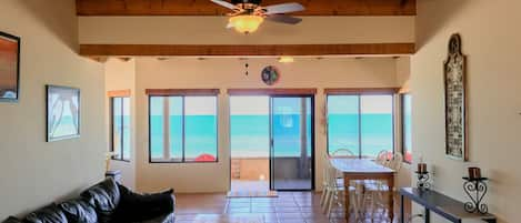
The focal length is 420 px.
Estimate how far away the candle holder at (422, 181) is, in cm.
468.4
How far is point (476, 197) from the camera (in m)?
3.600
